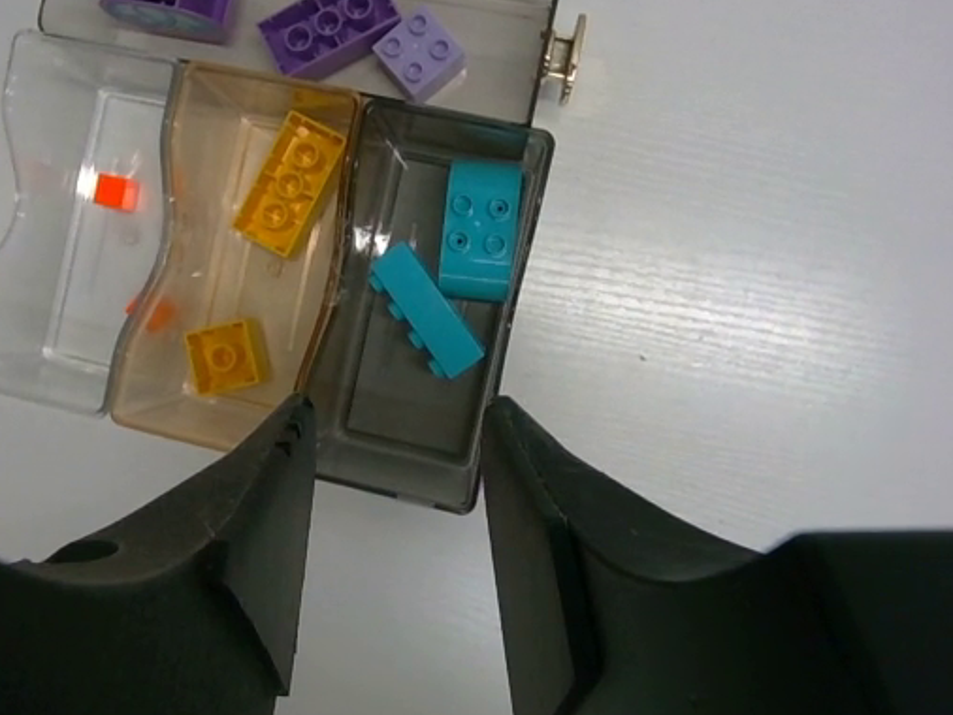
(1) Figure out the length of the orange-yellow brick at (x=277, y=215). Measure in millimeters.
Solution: It's 65 millimeters long.
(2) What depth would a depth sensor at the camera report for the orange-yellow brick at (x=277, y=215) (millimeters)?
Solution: Maybe 360 millimeters.
